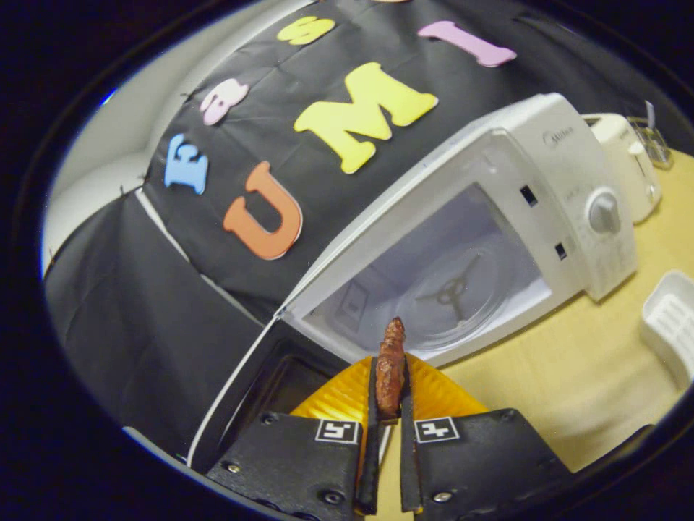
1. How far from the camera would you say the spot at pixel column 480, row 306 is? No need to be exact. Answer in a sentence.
As far as I can tell, the spot at pixel column 480, row 306 is 30 cm from the camera.
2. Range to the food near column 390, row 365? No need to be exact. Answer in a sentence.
Relative to the camera, the food near column 390, row 365 sits at a depth of 10 cm.
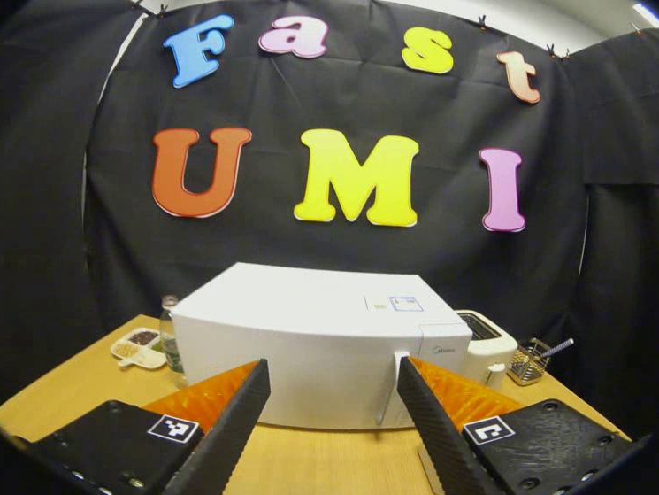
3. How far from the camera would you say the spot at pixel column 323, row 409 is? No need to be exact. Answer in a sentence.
As far as I can tell, the spot at pixel column 323, row 409 is 34 cm from the camera.
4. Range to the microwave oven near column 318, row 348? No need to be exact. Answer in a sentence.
Relative to the camera, the microwave oven near column 318, row 348 sits at a depth of 31 cm.
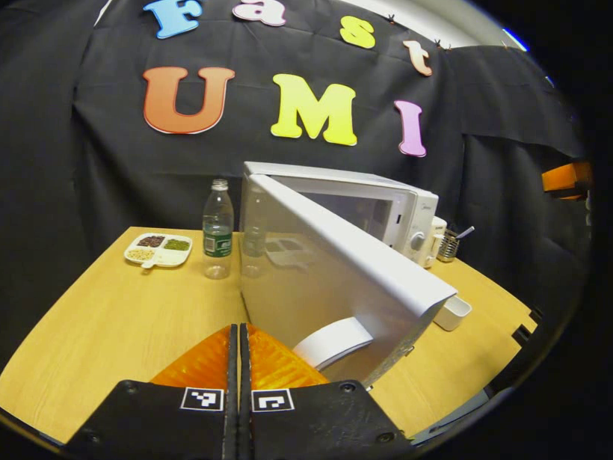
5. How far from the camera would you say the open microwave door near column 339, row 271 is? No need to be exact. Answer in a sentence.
As far as I can tell, the open microwave door near column 339, row 271 is 14 cm from the camera.
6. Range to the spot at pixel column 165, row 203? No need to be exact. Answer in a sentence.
Relative to the camera, the spot at pixel column 165, row 203 sits at a depth of 64 cm.
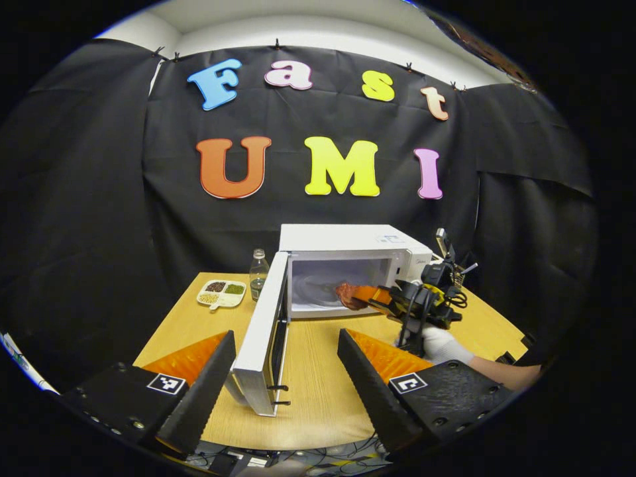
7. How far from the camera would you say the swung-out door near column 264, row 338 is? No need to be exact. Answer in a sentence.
As far as I can tell, the swung-out door near column 264, row 338 is 20 cm from the camera.
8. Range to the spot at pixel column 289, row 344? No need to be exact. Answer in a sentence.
Relative to the camera, the spot at pixel column 289, row 344 sits at a depth of 45 cm.
